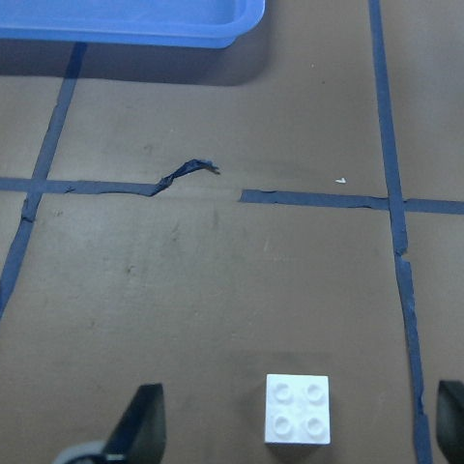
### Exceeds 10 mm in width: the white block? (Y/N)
Y.

